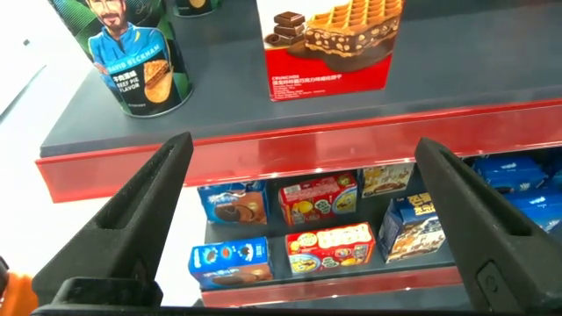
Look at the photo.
The camera is separated from the spot at (212, 84) by twenty-six centimetres.
The spot at (519, 21) is at a depth of twenty-nine centimetres.
The spot at (497, 256) is at a depth of eight centimetres.
Of the spot at (443, 158) and the spot at (508, 247), the one sitting further away is the spot at (443, 158).
